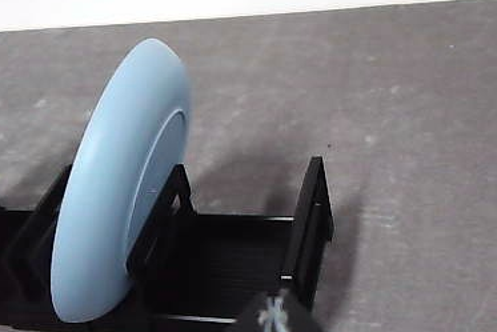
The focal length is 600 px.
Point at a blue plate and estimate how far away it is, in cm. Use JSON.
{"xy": [135, 138], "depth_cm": 33.7}
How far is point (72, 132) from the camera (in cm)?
66.6
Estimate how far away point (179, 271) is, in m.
0.478
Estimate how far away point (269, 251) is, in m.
0.479
